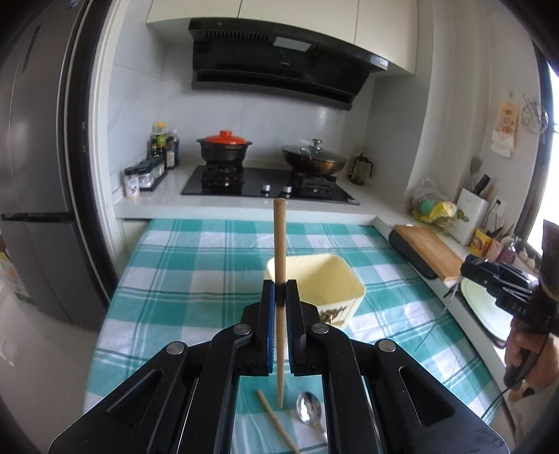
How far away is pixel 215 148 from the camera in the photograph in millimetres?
824

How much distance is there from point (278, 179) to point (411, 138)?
72.0 cm

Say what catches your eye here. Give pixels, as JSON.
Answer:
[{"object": "wooden chopstick", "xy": [280, 265]}]

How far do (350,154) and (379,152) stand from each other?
0.733 feet

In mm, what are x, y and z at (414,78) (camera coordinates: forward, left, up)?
(724, -703, 785)

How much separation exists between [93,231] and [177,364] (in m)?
0.810

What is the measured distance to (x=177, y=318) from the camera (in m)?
0.378

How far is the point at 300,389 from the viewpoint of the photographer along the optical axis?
29.3cm

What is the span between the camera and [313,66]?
2.716 ft

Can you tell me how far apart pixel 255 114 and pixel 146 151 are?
2.034 ft

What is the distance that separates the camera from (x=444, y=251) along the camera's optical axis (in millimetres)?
622

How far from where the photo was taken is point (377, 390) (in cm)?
4.9

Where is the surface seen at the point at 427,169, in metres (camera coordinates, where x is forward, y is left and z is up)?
(0.881, -0.766, 0.316)

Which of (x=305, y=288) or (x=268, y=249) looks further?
(x=268, y=249)

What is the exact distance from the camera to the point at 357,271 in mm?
600

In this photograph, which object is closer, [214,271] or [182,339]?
[182,339]

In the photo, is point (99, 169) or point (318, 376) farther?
point (99, 169)

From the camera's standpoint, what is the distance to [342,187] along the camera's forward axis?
44.58 inches
